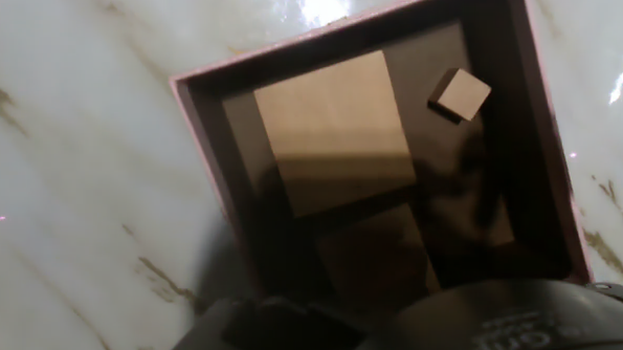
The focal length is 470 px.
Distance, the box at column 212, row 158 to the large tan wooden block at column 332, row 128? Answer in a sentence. The distance is about 5.4cm.
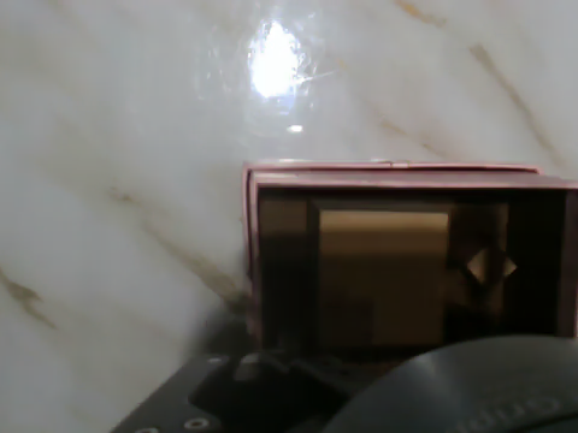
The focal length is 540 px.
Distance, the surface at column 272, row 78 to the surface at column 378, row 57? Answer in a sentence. The distance is about 5.9cm.
